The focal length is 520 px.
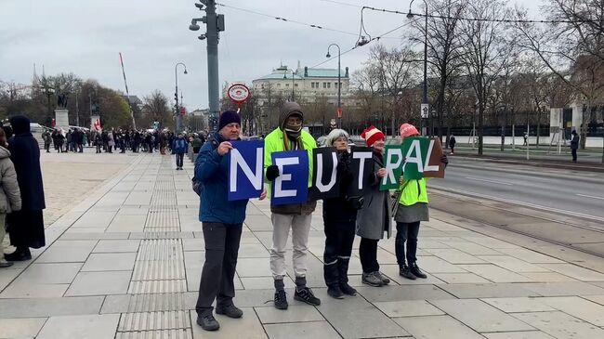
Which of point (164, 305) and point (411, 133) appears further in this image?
point (411, 133)

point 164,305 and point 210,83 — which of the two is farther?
point 210,83

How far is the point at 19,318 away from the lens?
4.66m

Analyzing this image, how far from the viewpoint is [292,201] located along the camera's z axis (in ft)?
16.3

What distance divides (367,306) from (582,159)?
33041 millimetres

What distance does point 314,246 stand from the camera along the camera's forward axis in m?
7.93

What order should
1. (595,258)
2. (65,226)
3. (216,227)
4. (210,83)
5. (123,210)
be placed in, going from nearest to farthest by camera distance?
(216,227) → (595,258) → (65,226) → (123,210) → (210,83)

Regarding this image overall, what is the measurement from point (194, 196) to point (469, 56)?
32965mm

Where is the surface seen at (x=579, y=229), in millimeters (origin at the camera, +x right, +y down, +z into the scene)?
(5316, 1157, 9930)

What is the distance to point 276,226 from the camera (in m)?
5.09

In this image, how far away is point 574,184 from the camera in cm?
1922

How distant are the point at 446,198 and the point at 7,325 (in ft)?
39.6

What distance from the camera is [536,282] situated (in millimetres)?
6172

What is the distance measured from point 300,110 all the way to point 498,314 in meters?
2.73

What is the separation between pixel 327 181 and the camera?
5.21 meters

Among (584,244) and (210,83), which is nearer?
(584,244)

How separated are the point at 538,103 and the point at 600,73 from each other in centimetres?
2526

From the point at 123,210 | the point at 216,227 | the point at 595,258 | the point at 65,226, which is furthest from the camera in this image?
the point at 123,210

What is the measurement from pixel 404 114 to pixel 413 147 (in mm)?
53496

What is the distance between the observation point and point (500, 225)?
10.3m

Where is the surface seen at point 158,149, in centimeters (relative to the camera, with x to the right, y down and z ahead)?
(-1462, -208, 5275)

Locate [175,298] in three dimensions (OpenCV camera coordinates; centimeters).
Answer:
(-129, 132, 529)

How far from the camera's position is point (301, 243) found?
204 inches
